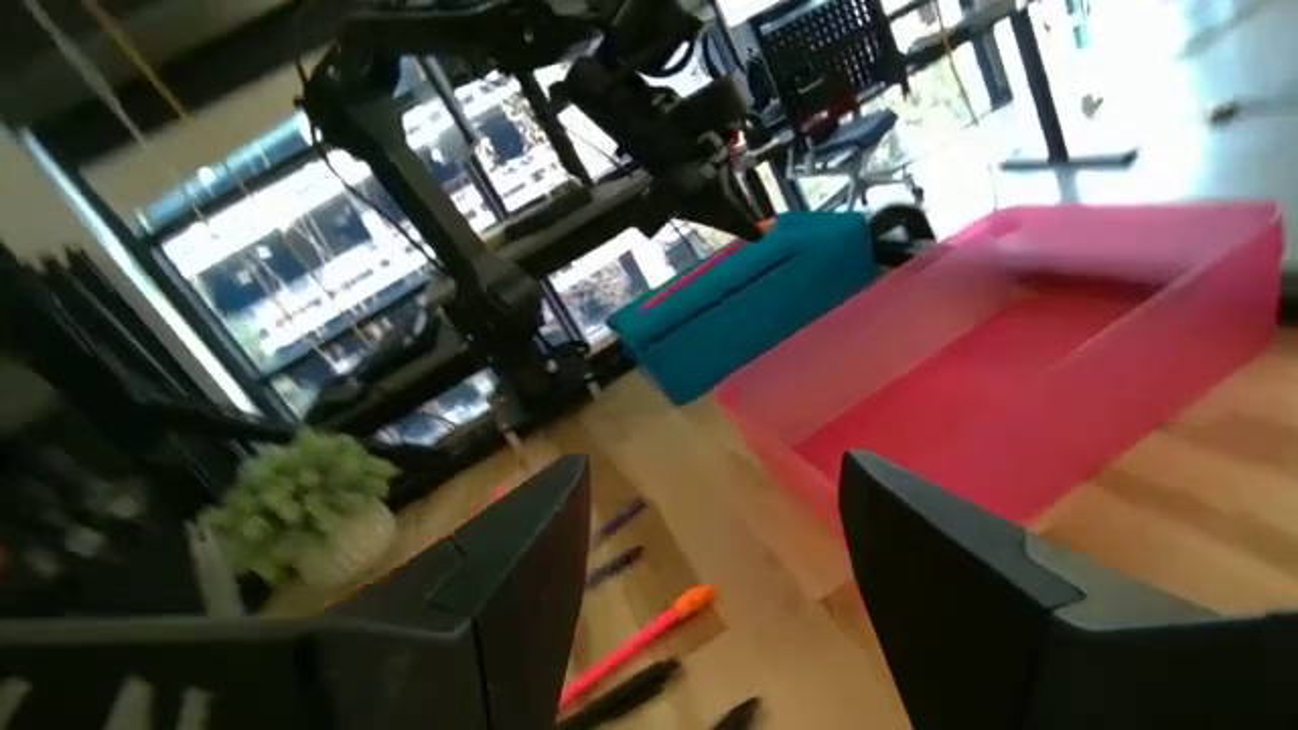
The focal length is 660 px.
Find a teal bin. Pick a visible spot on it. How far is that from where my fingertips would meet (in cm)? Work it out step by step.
Where the fingertips would meet: pixel (727, 481), depth ≈ 10.9 cm
Teal bin: pixel (718, 315), depth ≈ 60.7 cm
Forward = object depth - fingertip depth = 60.7 - 10.9 = 49.8 cm
Right of the fingertips ≈ 4.1 cm
Down from the fingertips ≈ -6.7 cm
Straight-line distance = sqrt(forward^2 + right^2 + down^2) = sqrt(49.8^2 + 4.1^2 + (-6.7)^2) = 50.4 cm
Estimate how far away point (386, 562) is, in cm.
62.3
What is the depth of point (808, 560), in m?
0.359
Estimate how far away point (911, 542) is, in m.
0.082
